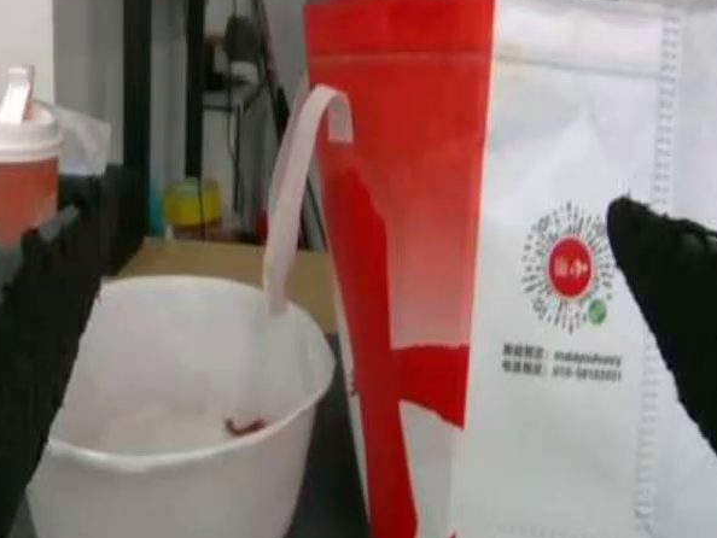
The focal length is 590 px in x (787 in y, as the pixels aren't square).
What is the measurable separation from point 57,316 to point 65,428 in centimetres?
41.1

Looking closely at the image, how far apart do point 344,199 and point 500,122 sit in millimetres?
99

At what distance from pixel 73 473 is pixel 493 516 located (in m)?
0.23

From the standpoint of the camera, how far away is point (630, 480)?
0.29 m

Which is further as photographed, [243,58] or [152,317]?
[243,58]

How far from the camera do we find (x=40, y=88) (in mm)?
866

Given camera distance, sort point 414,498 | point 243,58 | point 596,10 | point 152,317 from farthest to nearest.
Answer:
point 243,58 → point 152,317 → point 414,498 → point 596,10

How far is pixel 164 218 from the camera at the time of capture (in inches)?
45.07

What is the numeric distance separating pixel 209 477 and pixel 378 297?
0.13 m

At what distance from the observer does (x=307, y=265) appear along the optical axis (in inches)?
34.08

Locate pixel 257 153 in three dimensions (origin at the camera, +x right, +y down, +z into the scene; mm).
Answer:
(-468, -402, 2671)

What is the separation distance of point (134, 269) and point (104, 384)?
334mm

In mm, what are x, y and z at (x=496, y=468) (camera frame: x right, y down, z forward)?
(65, 70, 289)

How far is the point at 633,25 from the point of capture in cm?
26.4

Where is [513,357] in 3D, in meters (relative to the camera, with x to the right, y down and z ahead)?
(0.071, 0.030, 0.280)

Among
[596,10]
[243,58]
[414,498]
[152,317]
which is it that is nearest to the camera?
[596,10]

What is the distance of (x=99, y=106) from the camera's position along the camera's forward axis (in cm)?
104.1

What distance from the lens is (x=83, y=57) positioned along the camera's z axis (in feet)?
3.15

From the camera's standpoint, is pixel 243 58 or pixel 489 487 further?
pixel 243 58

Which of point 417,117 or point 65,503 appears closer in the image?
point 417,117

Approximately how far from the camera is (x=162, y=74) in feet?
4.23

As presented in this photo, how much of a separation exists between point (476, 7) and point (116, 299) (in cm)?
36.7

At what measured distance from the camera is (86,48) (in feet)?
3.16
